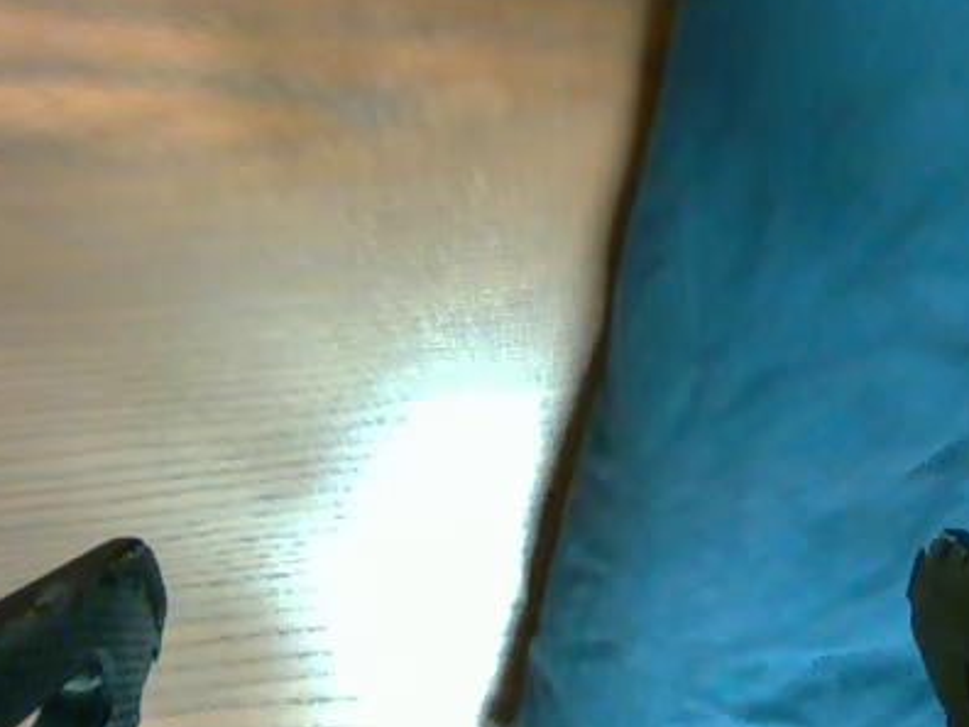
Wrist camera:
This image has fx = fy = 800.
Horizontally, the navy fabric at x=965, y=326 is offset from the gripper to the right.
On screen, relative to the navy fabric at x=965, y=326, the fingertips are lower.
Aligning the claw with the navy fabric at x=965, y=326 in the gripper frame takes 124 mm to the right and 37 mm down.
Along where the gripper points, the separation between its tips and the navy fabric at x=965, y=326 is 132 mm.
